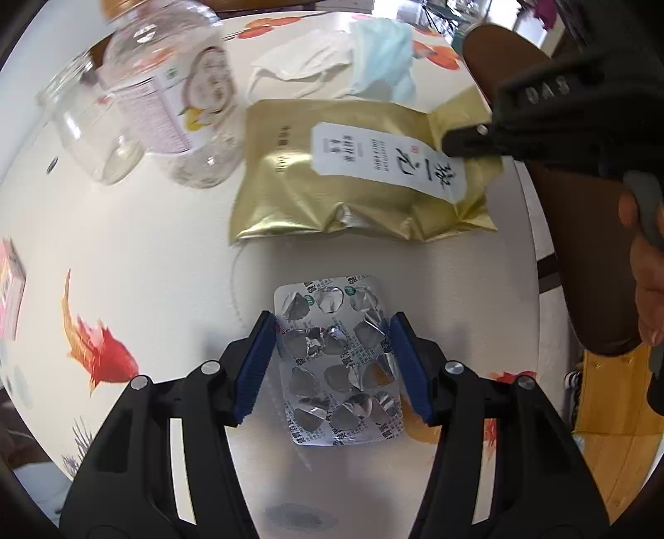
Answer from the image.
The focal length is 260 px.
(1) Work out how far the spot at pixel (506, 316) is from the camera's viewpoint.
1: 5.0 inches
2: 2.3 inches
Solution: 1
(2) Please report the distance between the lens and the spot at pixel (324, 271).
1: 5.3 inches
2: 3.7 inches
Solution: 1
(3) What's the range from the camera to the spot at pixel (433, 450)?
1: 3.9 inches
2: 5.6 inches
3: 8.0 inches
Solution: 1
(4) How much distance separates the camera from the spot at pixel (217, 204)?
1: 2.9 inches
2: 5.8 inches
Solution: 2
